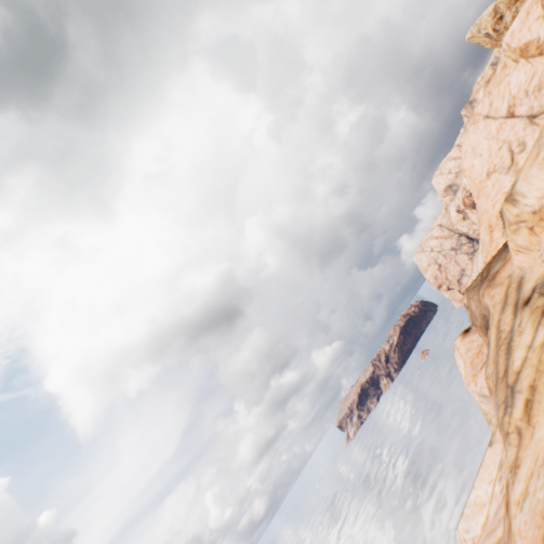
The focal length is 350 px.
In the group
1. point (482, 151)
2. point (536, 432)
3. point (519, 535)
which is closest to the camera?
point (519, 535)

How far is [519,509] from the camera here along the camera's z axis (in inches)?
285

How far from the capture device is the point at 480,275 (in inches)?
599

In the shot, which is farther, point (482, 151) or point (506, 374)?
point (482, 151)

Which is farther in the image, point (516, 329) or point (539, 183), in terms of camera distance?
point (516, 329)

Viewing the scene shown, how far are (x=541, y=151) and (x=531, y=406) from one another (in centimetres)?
626

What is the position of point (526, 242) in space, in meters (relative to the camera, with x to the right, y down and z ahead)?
(7.54, -0.97, 10.42)

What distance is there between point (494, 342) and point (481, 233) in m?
12.8

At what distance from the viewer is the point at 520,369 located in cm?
981

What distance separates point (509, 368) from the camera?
1032 centimetres

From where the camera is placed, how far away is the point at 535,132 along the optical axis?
18.2 metres

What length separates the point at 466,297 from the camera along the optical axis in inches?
641

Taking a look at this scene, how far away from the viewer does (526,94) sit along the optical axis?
18329 millimetres

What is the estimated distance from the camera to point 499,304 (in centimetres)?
1224

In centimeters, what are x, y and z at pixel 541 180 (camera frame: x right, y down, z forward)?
(668, -236, 858)

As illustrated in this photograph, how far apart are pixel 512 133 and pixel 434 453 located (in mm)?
84670

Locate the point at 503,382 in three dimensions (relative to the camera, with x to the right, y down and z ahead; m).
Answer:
(6.61, 3.04, 10.39)

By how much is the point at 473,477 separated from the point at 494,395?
65.5m

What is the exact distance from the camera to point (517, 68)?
739 inches

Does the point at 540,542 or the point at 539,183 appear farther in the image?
the point at 539,183

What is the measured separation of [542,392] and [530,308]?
2651 millimetres

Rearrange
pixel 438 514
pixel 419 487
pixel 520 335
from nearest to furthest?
pixel 520 335, pixel 438 514, pixel 419 487

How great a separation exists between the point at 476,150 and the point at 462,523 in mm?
21204
